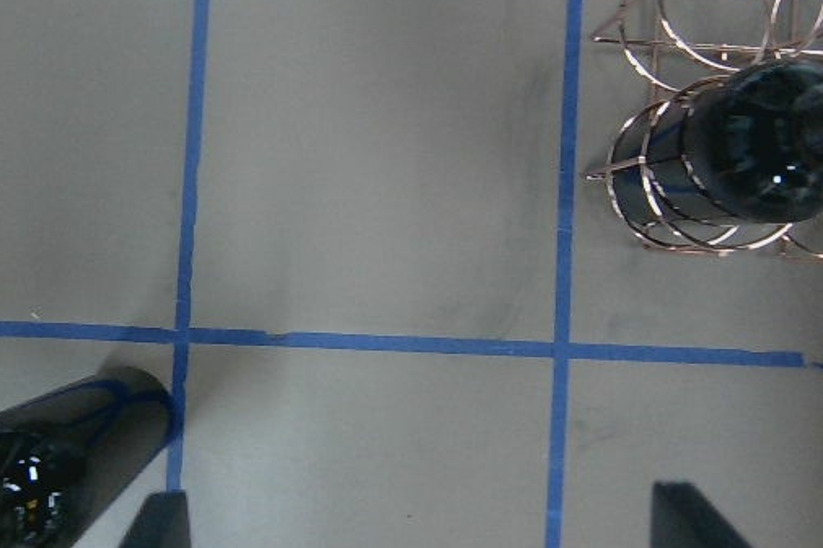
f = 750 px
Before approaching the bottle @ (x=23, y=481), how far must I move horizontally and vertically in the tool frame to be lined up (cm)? 15.5 to the left, 6.5 down
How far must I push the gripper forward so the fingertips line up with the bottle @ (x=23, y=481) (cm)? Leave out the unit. 15.6
